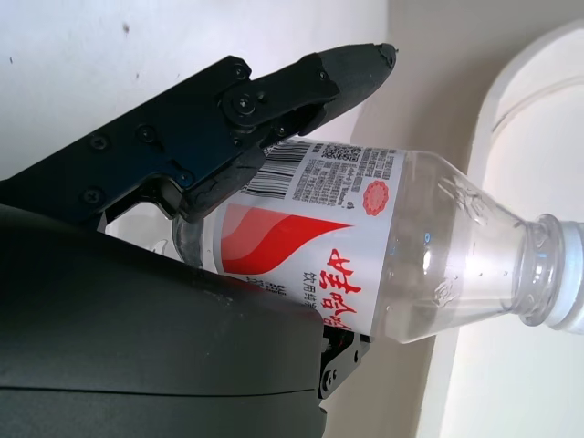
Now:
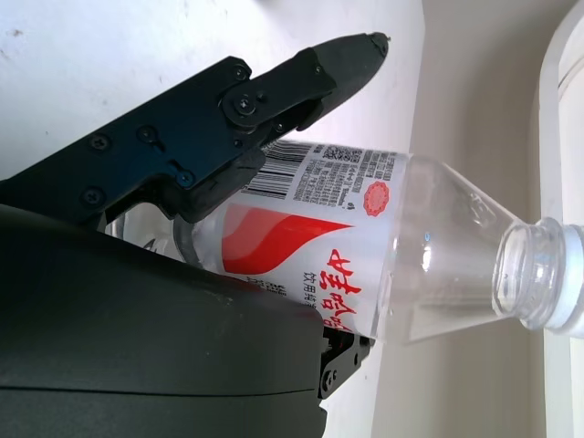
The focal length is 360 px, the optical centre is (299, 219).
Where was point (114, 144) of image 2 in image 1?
on the gripper
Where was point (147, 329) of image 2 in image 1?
on the gripper
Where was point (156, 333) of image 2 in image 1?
on the gripper
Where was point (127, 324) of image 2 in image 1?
on the gripper
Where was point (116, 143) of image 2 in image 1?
on the gripper
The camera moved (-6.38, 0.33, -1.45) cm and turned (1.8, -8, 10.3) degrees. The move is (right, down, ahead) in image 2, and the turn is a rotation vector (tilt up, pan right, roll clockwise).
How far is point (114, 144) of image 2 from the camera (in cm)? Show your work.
In image 1: it moves with the camera, so can't triangulate
Depth ≈ 7.0 cm
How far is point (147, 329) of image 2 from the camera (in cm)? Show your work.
In image 1: it moves with the camera, so can't triangulate
Depth ≈ 5.8 cm
